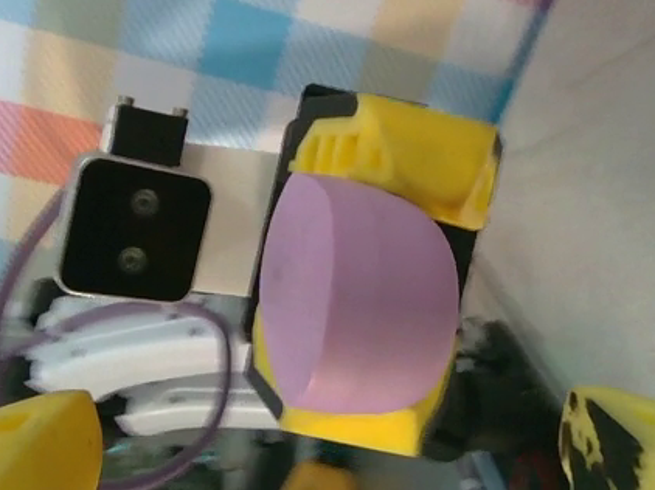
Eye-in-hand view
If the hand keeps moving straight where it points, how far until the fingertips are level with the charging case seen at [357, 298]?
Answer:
Around 0.8 cm to go.
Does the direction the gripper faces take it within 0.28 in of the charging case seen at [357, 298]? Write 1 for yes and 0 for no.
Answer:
0
